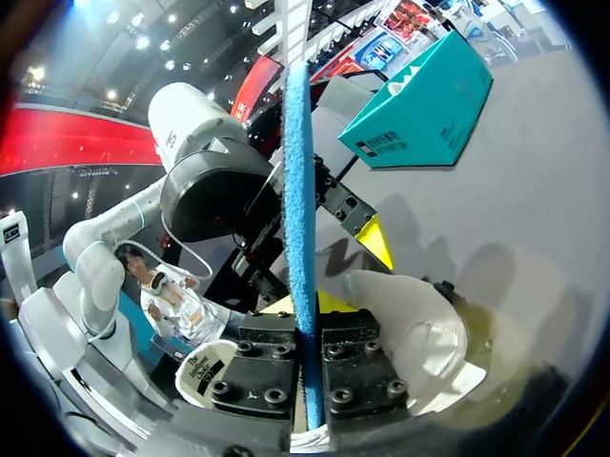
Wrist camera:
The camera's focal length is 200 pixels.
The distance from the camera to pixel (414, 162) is 34.7 cm.
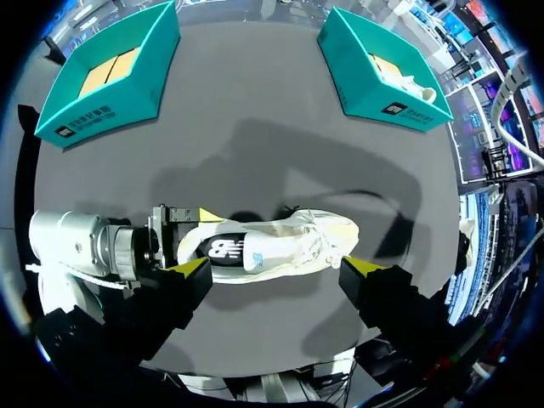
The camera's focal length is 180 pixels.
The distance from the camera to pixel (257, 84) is 33.2 cm.
